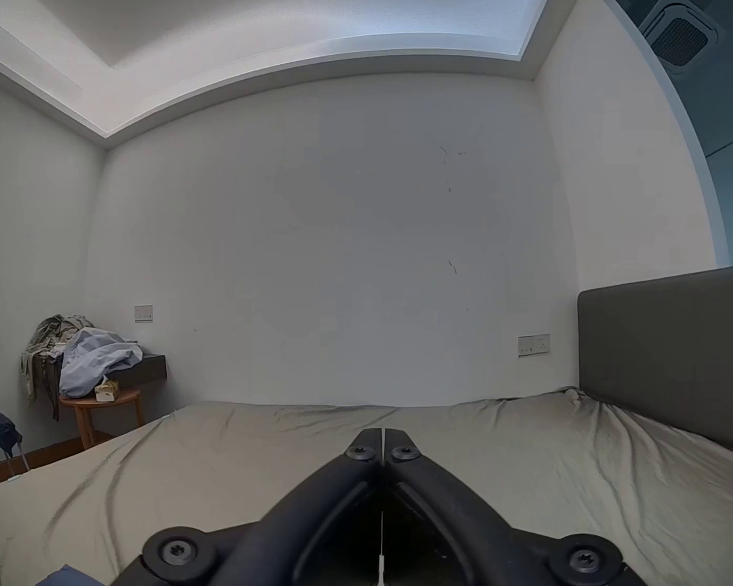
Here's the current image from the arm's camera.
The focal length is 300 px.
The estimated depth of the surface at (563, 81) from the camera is 107 cm.
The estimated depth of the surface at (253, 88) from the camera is 150 cm.
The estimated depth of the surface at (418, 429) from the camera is 103 cm.
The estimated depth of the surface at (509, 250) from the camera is 132 cm.
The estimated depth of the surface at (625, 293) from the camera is 84 cm.
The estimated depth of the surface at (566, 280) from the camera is 127 cm.
